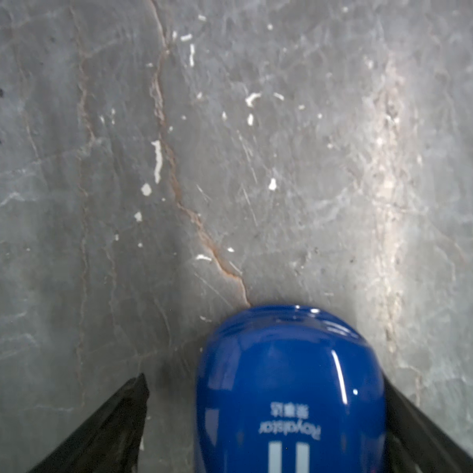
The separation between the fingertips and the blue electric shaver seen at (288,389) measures 31 mm.
